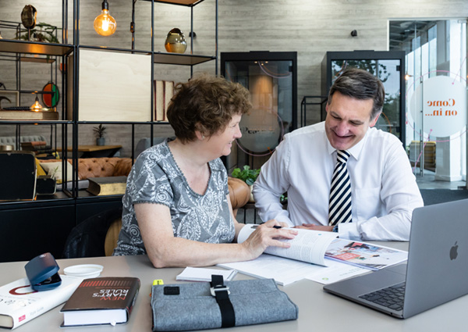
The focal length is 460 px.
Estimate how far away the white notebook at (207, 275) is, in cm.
132.0
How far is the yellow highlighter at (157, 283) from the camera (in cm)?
121.6
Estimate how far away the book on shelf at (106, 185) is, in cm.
327.9
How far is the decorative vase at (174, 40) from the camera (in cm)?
361.9
